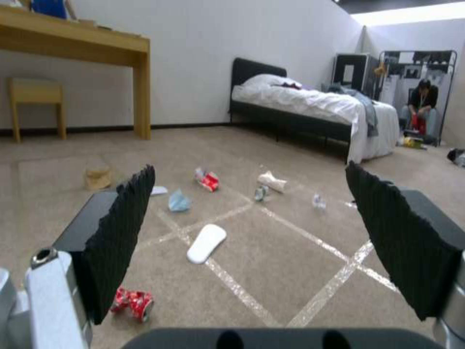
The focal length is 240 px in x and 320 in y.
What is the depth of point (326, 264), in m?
1.046
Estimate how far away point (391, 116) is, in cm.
322.6
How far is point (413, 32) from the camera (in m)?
5.791
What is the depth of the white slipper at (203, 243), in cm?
109.7
